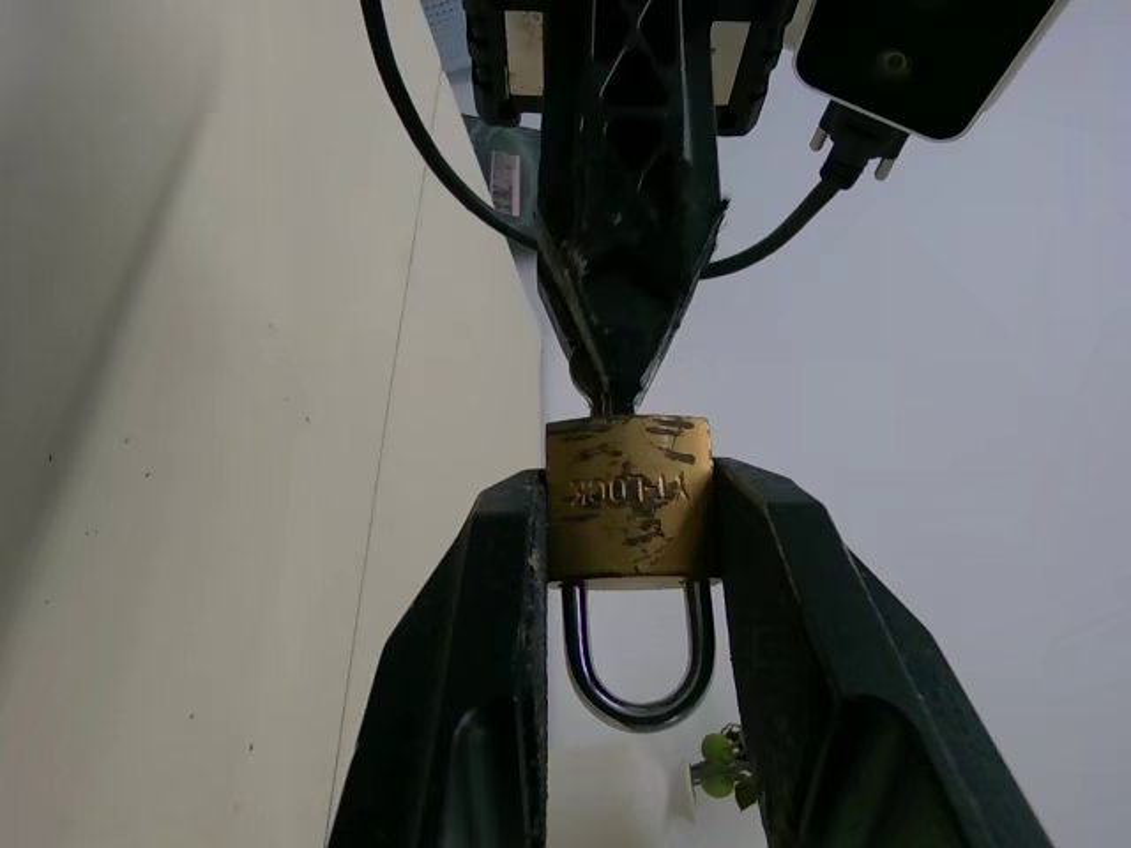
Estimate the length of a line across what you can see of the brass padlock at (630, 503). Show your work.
Real span ~ 2.2 cm
Endpoints: (629, 415), (631, 578)
Apparent span = sqrt((631 - 629)**2 + (578 - 415)**2) = 163 px
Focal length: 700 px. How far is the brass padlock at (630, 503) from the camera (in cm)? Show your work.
Distance = focal length * real span / apparent span = 700 * 2.2 / 163 = 9.4 cm
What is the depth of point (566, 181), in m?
0.10
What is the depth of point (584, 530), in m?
0.09
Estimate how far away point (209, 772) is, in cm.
22.6
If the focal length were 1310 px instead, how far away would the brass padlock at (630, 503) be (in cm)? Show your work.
Distance = focal length * real span / apparent span = 1310 * 2.2 / 163 = 17.7 cm
